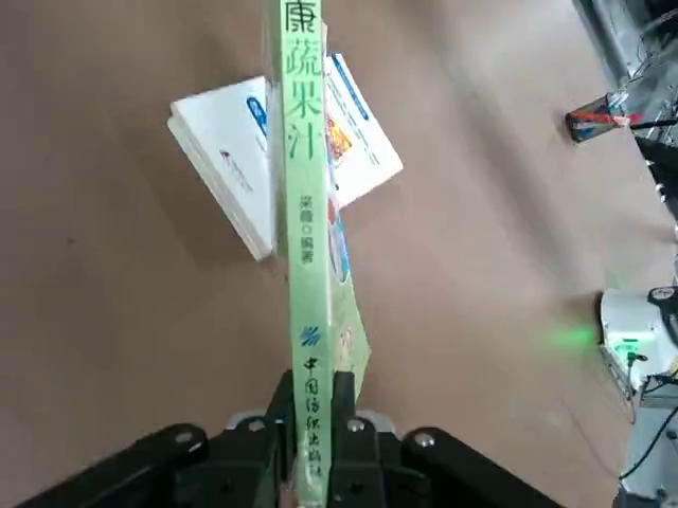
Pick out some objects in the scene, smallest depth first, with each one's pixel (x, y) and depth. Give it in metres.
- white box: [221, 131], 0.417 m
- pen holder: [594, 119], 0.962 m

